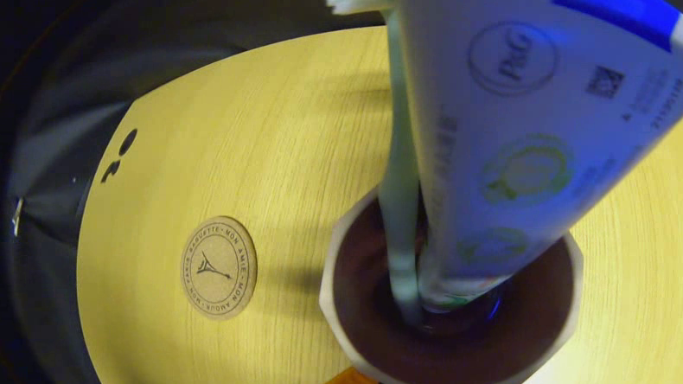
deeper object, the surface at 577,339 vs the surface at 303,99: the surface at 303,99
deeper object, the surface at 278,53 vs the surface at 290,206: the surface at 278,53
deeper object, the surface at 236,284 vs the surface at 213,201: the surface at 213,201
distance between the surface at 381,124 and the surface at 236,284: 18cm
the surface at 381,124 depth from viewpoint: 21cm
